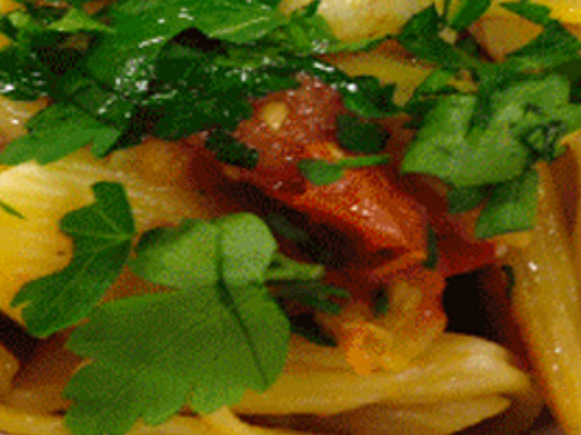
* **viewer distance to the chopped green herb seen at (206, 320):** 18.8cm
